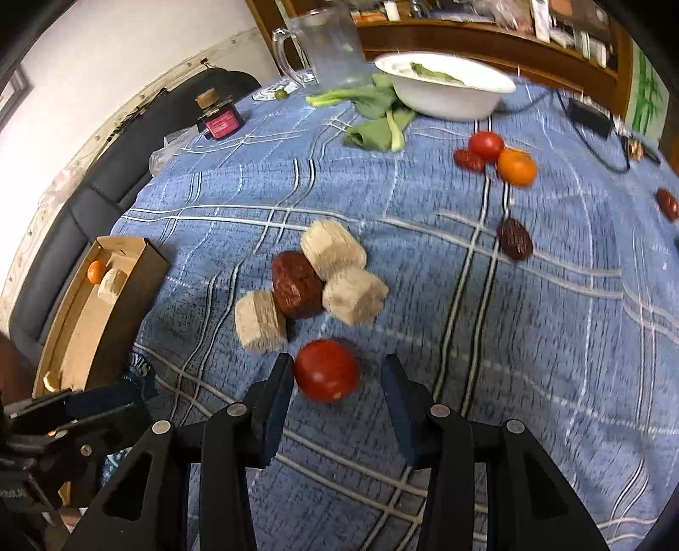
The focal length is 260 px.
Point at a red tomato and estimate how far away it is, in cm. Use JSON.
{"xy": [326, 371], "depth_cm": 10.8}
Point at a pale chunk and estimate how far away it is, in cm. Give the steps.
Position in the image: (331, 249)
Opposite edges: (310, 262), (351, 236)
Size in the image = sqrt((351 - 310)**2 + (262 - 236)**2) = 49 px
Actual size ~ 2.6 cm
Depth = focal length * actual size / size in the image = 260 * 2.6 / 49 = 13.8 cm
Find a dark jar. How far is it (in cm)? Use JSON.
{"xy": [223, 119], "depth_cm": 31.6}
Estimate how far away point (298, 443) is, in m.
0.117
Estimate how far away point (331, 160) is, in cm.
20.7
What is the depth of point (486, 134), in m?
0.156
